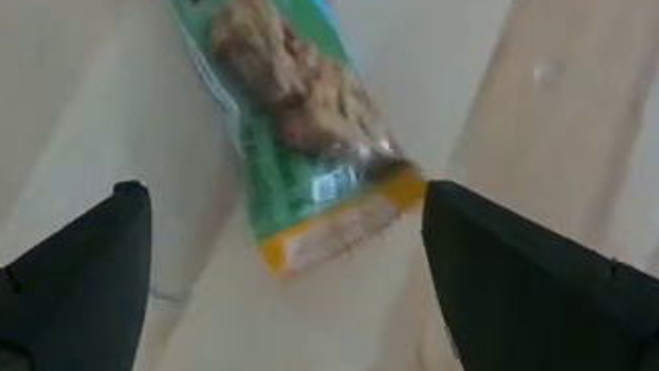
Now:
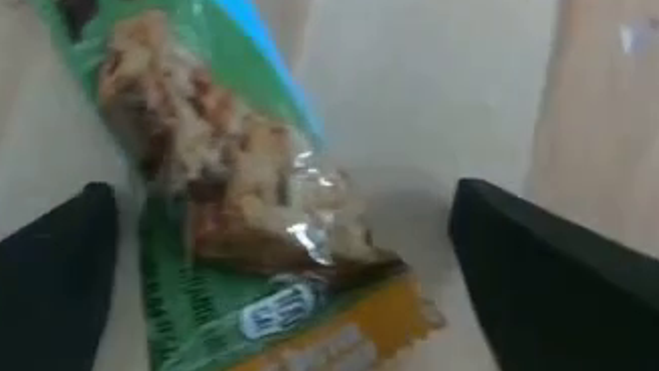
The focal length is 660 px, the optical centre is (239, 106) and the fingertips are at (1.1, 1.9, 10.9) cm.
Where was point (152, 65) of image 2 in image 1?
[255, 19]
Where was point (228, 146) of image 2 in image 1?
[307, 75]
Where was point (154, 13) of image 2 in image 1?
out of view
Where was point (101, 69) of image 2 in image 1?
[216, 19]
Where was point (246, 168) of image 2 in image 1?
[318, 89]
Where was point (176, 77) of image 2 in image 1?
[273, 28]
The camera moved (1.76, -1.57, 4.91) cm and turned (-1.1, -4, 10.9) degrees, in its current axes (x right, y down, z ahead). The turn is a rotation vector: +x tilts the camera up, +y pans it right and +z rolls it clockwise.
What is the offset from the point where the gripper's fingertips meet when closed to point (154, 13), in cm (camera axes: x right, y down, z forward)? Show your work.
Match in image 1: out of view, so can't triangulate
Depth ≈ 9.9 cm
Right of the camera = (x - centre x) × depth / focal length = (154 - 239) × 9.9 / 660 = -1.3 cm
Down from the camera = (y - centre y) × depth / focal length = (13 - 106) × 9.9 / 660 = -1.4 cm
From the fingertips = (right, down, depth) - fingertips = (-1.3, -1.4, 9.9) - (1.1, 1.9, 10.9) = (-2.4, -3.3, -1.0) cm
Between the fingers? no
